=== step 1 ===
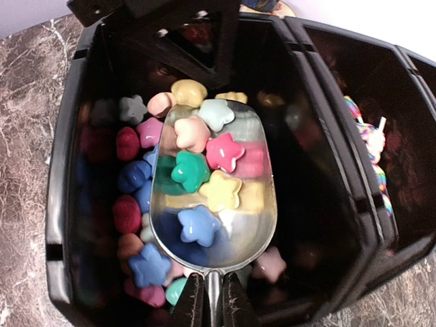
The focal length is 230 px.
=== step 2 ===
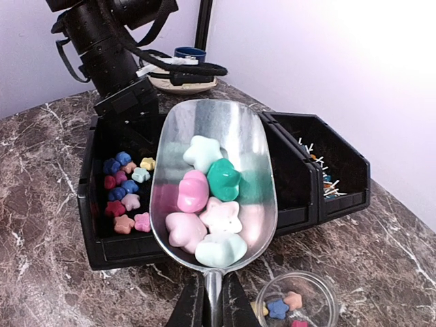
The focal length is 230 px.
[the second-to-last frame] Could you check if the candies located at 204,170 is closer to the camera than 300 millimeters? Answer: yes
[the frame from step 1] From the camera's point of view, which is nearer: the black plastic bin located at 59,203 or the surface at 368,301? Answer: the black plastic bin located at 59,203
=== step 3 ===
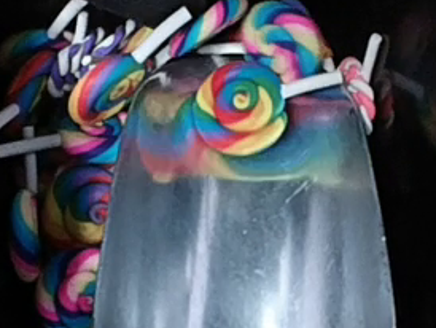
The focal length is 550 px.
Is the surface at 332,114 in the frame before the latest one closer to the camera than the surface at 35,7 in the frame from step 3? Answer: no
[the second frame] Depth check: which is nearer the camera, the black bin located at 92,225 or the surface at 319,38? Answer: the black bin located at 92,225
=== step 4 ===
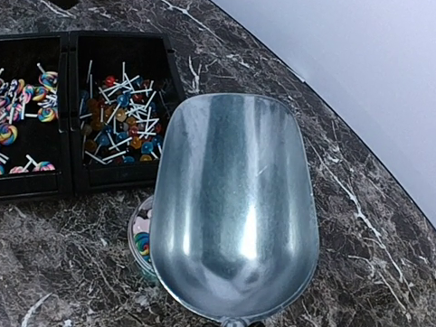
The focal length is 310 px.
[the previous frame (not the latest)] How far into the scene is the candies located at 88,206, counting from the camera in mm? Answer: ~132 millimeters
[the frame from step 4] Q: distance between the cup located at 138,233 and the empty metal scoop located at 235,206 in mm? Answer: ~184 millimeters
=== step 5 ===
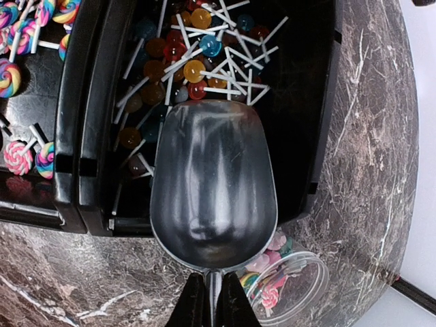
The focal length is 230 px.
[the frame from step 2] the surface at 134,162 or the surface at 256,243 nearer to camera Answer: the surface at 256,243
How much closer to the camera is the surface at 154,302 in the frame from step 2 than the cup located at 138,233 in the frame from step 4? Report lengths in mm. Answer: 56 millimeters
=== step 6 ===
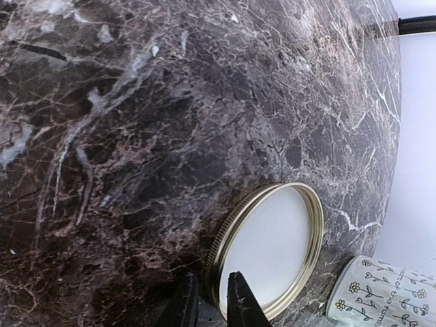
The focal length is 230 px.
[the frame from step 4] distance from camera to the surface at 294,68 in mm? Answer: ~586 millimeters
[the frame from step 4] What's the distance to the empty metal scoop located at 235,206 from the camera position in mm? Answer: ~114 millimeters
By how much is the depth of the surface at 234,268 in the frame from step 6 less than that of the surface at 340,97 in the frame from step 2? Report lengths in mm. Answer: 370 millimeters
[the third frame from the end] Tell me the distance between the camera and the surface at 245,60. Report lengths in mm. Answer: ~520 millimeters
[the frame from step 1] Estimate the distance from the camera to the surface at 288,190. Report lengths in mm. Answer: ~129 millimeters
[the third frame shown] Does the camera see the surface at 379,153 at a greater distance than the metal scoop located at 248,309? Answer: yes
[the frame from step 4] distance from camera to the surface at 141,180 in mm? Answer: ~296 millimeters
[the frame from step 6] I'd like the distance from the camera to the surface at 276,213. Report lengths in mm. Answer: ~120 millimeters
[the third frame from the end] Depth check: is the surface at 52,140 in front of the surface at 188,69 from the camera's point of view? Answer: yes
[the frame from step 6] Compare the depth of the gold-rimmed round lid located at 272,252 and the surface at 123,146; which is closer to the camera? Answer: the surface at 123,146
